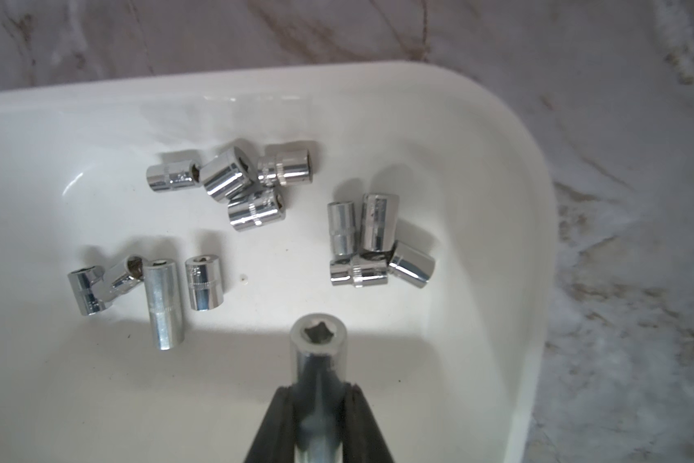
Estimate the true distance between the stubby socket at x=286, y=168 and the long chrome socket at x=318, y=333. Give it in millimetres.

I get 82 millimetres.

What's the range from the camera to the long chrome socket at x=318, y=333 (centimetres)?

Approximately 8.1 centimetres.

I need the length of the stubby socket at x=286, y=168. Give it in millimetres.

26 millimetres, roughly.

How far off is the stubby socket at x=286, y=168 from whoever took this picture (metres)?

About 0.135 metres.

